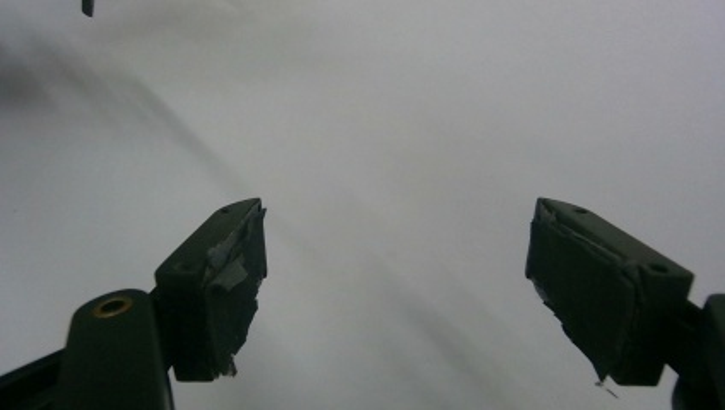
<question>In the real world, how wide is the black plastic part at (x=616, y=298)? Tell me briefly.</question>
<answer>Somewhere near 41 mm.</answer>
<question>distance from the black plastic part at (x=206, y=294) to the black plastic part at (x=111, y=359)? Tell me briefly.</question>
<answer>The distance is about 20 mm.</answer>
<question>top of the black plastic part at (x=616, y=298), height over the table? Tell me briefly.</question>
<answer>It reaches 87 mm.</answer>
